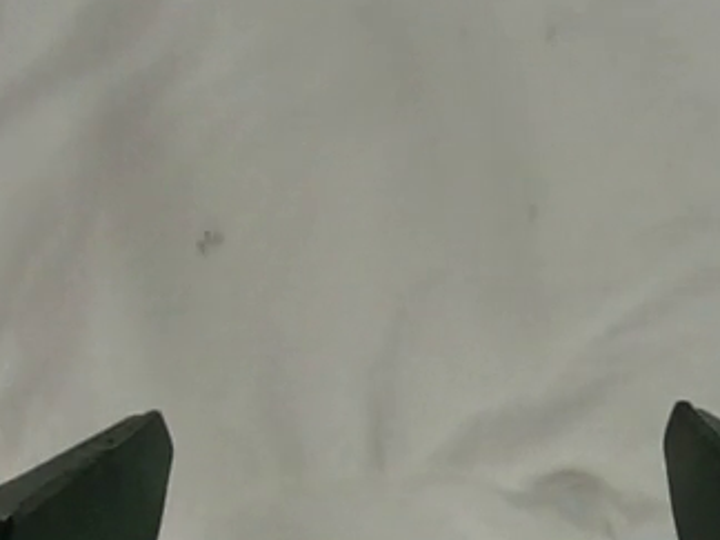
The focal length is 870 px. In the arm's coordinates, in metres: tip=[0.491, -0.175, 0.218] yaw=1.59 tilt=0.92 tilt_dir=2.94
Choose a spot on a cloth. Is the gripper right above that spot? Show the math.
Cloth: pixel (396, 136)
Spot straight below the gripper: (277, 375)
Gap right in the image ≈ 0.050 m
Gap up in the image ≈ 0.099 m
Image right, in the arm's axes = (cos(yaw), sin(yaw)) = (cos(1.59), sin(1.59)) = (-0.019, 1.000)
Image up, in the arm's axes = (-sin(yaw), cos(yaw)) = (-1.000, -0.019)
Move = gap right × image right + gap up × image up = 0.050 × (-0.019, 1.000) + 0.099 × (-1.000, -0.019) = (-0.100, 0.048) m
Target = tip + move = (0.491, -0.175) + (-0.100, 0.048) = (0.391, -0.127) m
Distance to move = √((-0.100)² + 0.048²) = 0.111 m
Lined up (within 0.02 m)? 0.111 ≥ 0.02, so no
